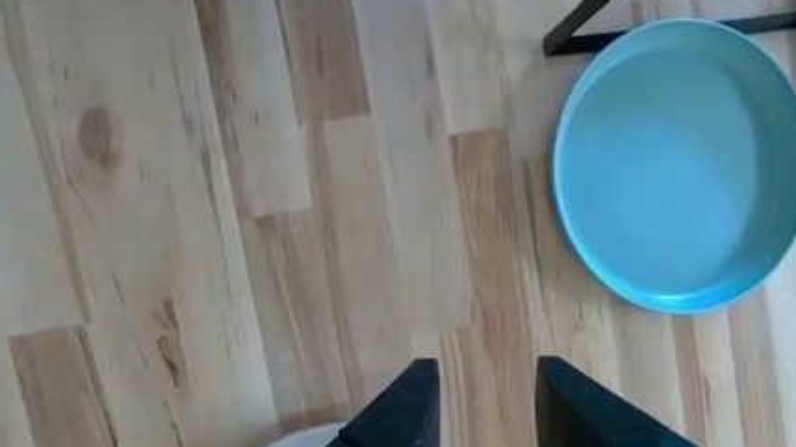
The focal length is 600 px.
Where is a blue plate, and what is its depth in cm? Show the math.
Location: (685, 166)
Endpoints: (682, 19), (682, 312)
Span in pixels = 312 - 19 = 293 px
Physical span: about 18.8 cm
Depth = focal length * physical span / span in pixels = 600 * 18.8 / 293 = 38.5 cm
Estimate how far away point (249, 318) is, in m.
0.355
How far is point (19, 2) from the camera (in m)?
0.319
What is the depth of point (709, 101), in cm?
40.2
